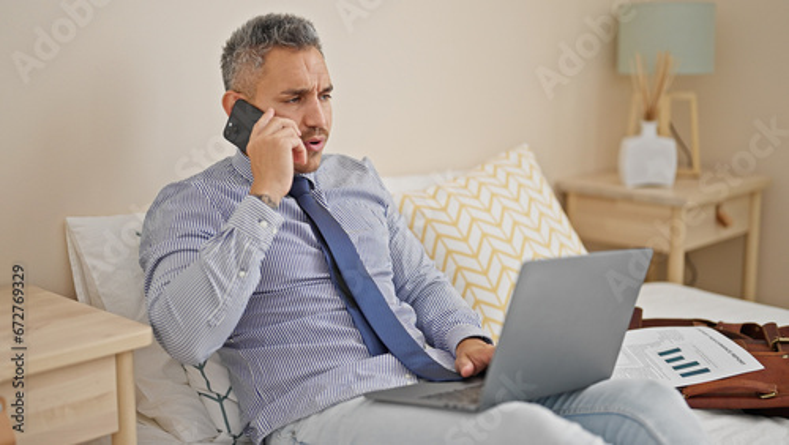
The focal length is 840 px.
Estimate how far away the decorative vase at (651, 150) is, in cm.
264.8
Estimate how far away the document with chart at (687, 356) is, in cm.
167.4
